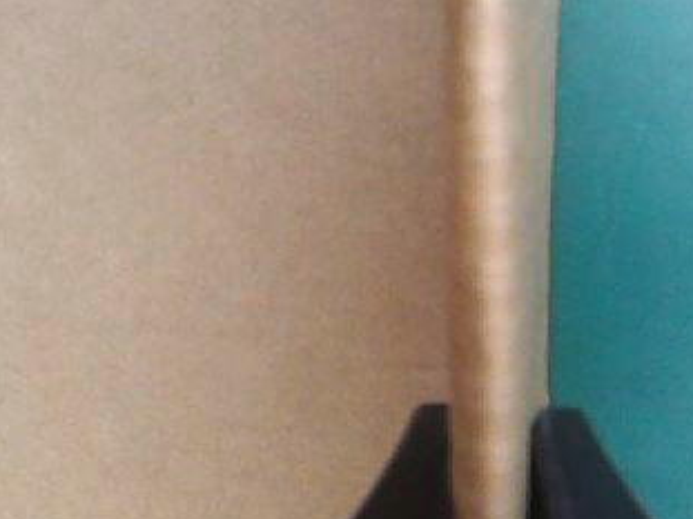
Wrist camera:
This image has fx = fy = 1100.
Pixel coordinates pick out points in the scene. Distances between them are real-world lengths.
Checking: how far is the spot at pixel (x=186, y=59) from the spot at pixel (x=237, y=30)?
approx. 1.0 cm

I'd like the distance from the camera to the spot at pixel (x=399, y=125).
approx. 17.5 cm

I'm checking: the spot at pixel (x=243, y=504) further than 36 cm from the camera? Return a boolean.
false

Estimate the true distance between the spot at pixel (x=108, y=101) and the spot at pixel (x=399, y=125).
approx. 4.8 cm

